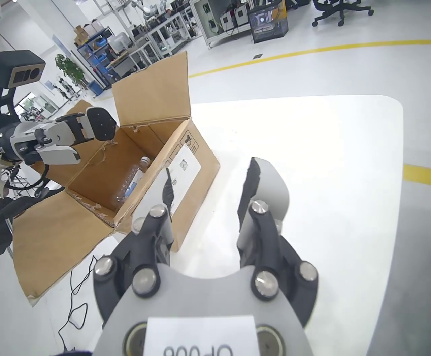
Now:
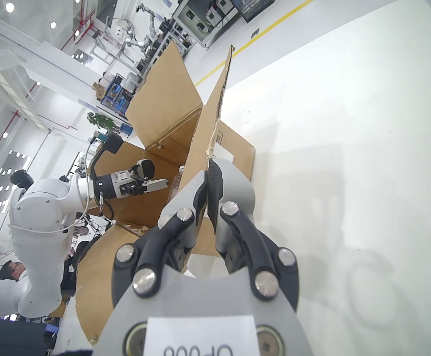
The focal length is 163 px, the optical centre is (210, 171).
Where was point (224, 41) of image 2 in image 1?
[228, 50]
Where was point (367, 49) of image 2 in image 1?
[342, 126]
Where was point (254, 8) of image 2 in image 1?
[265, 33]
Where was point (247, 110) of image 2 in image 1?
[234, 131]
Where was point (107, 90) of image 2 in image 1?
[90, 39]
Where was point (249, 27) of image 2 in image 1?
[254, 48]
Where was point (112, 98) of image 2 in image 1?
[92, 49]
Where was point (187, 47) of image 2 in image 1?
[191, 36]
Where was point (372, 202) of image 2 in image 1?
[307, 245]
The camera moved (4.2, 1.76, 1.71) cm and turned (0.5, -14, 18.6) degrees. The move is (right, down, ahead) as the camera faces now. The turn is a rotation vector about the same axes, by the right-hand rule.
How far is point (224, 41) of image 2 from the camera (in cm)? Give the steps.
In image 1: (228, 50)
Lens distortion: small
Without the rotation = (228, 50) rotated by (-0.5, 14, -18.6) degrees = (228, 43)
Disparity in x = 228 − 224 = 4 px, too small to triangulate
Depth by eye ≈ 272.1 cm
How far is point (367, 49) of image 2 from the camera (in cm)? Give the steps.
In image 1: (342, 126)
Lens distortion: too large to triangulate
Depth by eye ≈ 24.9 cm
